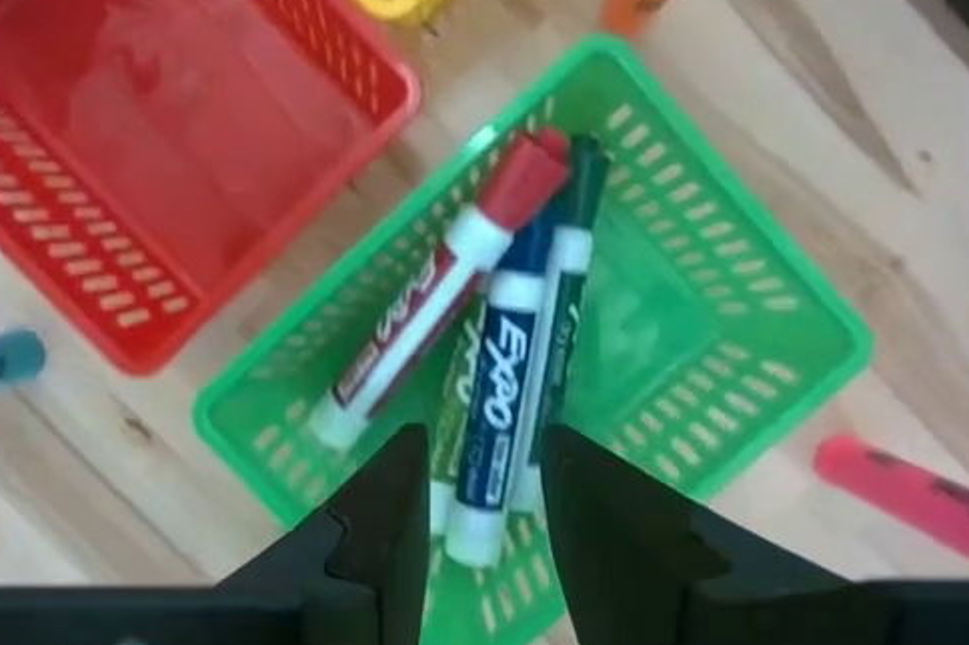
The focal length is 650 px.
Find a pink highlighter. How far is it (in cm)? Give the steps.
Position in the image: (919, 495)
Edge pixels: (928, 535), (951, 480)
Size in pixels = √((951 - 928)² + (535 - 480)²) = 60 px
Physical size ≈ 1.6 cm
Distance from the camera = focal length × physical size / size in pixels = 650 × 1.6 / 60 = 17.3 cm
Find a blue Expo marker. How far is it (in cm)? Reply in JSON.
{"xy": [499, 399], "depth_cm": 19.7}
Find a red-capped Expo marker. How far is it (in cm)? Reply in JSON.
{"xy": [431, 301], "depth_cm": 18.8}
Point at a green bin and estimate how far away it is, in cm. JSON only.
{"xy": [721, 351], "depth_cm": 21.4}
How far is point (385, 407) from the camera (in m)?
0.23
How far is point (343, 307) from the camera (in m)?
0.19
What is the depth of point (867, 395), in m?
0.23
